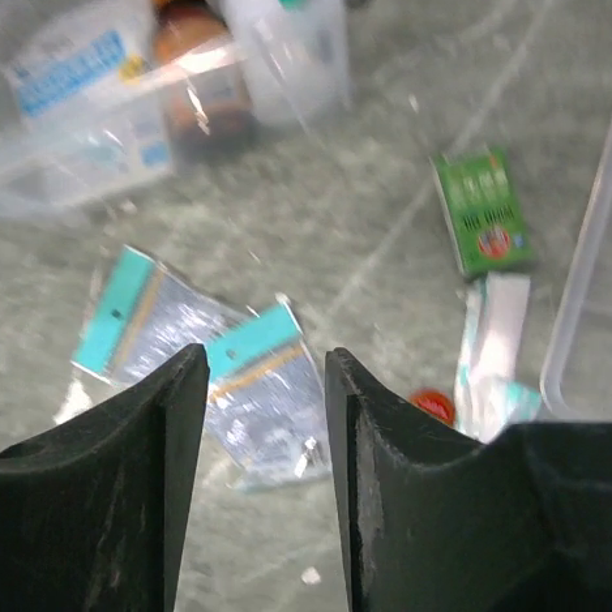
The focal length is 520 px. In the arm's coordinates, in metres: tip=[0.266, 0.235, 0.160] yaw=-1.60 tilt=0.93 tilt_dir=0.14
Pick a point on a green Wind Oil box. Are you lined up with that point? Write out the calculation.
Green Wind Oil box: at (482, 213)
Going straight down, the gripper lands at: (336, 331)
Error right in the picture ≈ 0.075 m
Error up in the picture ≈ 0.061 m
Picture right, in the arm's axes = (cos(yaw), sin(yaw)) = (cos(-1.60), sin(-1.60)) = (-0.029, -1.000)
Picture up, in the arm's axes = (-sin(yaw), cos(yaw)) = (1.000, -0.029)
Move = error right * picture right + error up * picture up = 0.075 * (-0.029, -1.000) + 0.061 * (1.000, -0.029) = (0.059, -0.077) m
Target = tip + move = (0.266, 0.235) + (0.059, -0.077) = (0.325, 0.158) m
Distance to move = sqrt(0.059^2 + (-0.077)^2) = 0.097 m
Lined up (within 0.02 m)? 0.097 >= 0.02, so no
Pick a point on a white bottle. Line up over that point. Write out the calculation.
White bottle: at (289, 28)
Going straight down, the gripper lands at: (336, 331)
Error right in the picture ≈ -0.017 m
Error up in the picture ≈ 0.151 m
Picture right, in the arm's axes = (cos(yaw), sin(yaw)) = (cos(-1.60), sin(-1.60)) = (-0.029, -1.000)
Picture up, in the arm's axes = (-sin(yaw), cos(yaw)) = (1.000, -0.029)
Move = error right * picture right + error up * picture up = -0.017 * (-0.029, -1.000) + 0.151 * (1.000, -0.029) = (0.151, 0.013) m
Target = tip + move = (0.266, 0.235) + (0.151, 0.013) = (0.417, 0.248) m
Distance to move = sqrt(0.151^2 + 0.013^2) = 0.152 m
Already lined up (within 0.02 m)? 0.152 >= 0.02, so no
